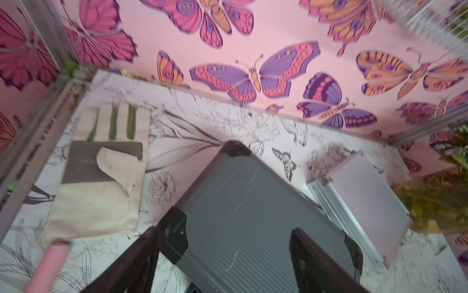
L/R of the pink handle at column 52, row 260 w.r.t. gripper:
Left.
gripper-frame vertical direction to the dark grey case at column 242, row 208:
Down.
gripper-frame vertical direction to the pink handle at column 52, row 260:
Down.
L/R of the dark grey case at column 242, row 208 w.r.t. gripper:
Right.
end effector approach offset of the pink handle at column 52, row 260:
8 centimeters.
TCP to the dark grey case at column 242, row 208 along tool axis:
13 centimeters.
